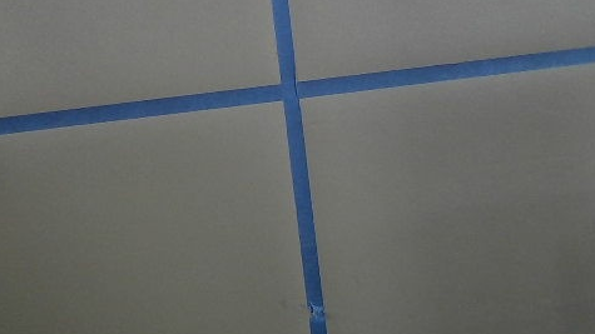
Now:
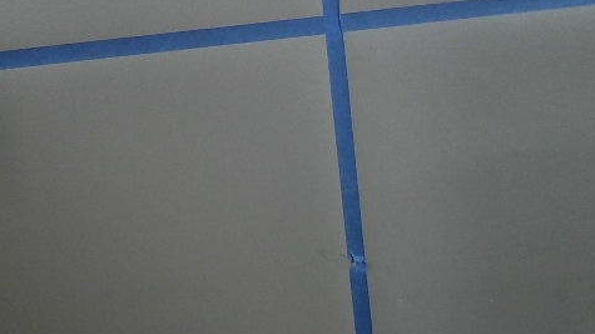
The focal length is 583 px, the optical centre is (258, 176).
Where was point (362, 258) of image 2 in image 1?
[321, 308]
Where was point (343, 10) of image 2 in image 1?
[299, 78]
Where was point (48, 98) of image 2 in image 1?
[25, 162]
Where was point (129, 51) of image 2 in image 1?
[100, 119]
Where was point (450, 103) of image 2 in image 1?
[400, 162]
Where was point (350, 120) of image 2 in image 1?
[307, 180]
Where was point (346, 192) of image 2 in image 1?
[305, 246]
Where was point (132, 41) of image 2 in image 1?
[103, 110]
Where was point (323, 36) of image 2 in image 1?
[281, 103]
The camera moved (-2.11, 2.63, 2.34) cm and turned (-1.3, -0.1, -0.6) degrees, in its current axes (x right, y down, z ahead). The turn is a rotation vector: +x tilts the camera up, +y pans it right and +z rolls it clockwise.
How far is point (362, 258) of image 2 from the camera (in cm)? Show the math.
In image 1: (321, 308)
Lens distortion: small
Corrected for the turn = (321, 308) rotated by (1.3, 0.1, 0.6) degrees = (320, 295)
Parallax in x = 320 - 362 = -42 px
Pixels from centre = 320 - 258 = 62 px
Depth = (focal length * move right - pixels from centre * move ahead) / parallax = (583 * (-2.11) - 62 * 2.34) / (-42) = (-1230.13 - 145.08) / (-42) = -1375.21 / (-42) = 32.7 cm
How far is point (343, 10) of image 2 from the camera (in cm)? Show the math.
In image 1: (299, 78)
Lens distortion: small
Corrected for the turn = (299, 78) rotated by (1.3, 0.1, 0.6) degrees = (301, 65)
Parallax in y = 65 - 10 = 55 px
Pixels from centre = 65 - 176 = -111 px
Depth = (focal length * move down - pixels from centre * move ahead) / parallax = (583 * 2.63 - (-111) * 2.34) / 55 = (1533.29 - (-259.74)) / 55 = 1793.03 / 55 = 32.6 cm
